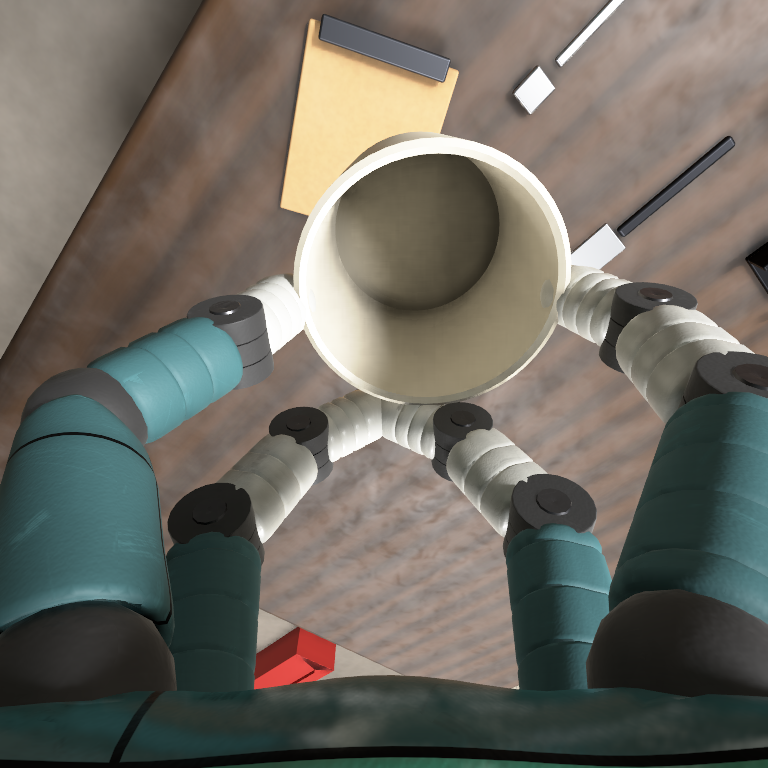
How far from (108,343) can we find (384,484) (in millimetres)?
338

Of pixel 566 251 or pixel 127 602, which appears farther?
pixel 566 251

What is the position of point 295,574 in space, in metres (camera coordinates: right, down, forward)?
(-0.128, 0.275, 0.677)

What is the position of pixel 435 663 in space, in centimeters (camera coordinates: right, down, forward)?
(9.0, 48.9, 82.1)

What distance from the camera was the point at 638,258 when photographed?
421 millimetres

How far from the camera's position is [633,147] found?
0.371 meters

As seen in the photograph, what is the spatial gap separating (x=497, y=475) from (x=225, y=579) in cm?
6.2

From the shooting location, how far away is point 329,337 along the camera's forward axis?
5.09 inches

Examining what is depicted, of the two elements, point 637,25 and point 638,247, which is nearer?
point 637,25

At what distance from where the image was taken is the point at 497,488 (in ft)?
0.354

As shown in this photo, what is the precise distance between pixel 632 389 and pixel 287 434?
0.475 m

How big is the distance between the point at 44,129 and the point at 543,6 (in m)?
1.197

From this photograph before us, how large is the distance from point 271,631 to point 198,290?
2237mm

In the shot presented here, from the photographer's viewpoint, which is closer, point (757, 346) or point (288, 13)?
point (288, 13)

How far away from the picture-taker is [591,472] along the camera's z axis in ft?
1.860

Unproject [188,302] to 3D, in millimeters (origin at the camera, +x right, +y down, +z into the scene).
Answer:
(-184, -77, 442)

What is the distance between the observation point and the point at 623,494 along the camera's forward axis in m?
0.588

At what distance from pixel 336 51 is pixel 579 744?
1.307ft

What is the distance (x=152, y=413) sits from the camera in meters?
0.083

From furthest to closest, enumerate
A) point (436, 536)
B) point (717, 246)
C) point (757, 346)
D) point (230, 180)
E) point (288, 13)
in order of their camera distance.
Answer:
point (436, 536)
point (757, 346)
point (717, 246)
point (230, 180)
point (288, 13)

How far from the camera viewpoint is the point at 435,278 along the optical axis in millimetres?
175

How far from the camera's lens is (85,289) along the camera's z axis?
43.5cm

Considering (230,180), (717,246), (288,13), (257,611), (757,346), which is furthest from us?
(757,346)
